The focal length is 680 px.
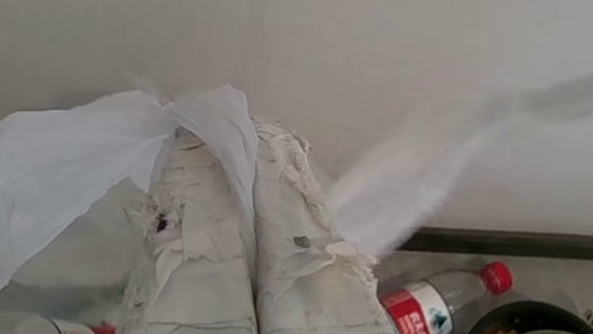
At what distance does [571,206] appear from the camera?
725 mm

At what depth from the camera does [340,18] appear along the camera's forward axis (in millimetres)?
416

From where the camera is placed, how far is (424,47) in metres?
0.45

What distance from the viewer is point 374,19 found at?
16.56 inches

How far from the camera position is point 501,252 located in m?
0.79

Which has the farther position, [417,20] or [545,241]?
[545,241]

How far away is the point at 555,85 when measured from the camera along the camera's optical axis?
0.50 meters

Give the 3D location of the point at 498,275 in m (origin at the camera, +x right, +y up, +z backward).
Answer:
(0.204, -0.114, -0.752)

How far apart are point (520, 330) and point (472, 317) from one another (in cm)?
4.5

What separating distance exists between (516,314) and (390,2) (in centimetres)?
42.4

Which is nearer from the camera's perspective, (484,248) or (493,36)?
(493,36)

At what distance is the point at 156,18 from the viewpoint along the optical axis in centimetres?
40.5

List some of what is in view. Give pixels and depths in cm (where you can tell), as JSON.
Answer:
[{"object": "red-capped bottle", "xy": [437, 309], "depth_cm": 70.2}, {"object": "black round tub", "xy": [535, 316], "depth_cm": 72.1}, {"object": "trash bag", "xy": [7, 187]}]

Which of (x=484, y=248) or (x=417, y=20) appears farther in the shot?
(x=484, y=248)

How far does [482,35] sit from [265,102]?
0.501 feet

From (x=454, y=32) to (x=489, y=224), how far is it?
37.2 centimetres

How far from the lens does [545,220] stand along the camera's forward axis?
30.03 inches

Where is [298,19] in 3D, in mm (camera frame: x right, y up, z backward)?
(-1, 88, -415)
